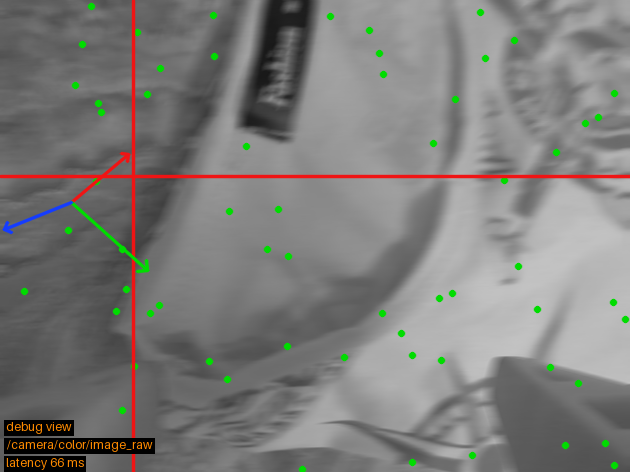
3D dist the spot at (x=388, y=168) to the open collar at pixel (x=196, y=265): 69 mm.
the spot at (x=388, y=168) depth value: 126 mm.
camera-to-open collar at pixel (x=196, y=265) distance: 123 mm.
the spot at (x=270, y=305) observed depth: 127 mm.
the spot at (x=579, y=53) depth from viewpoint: 155 mm.
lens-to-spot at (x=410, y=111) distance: 129 mm.
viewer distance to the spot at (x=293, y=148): 123 mm.
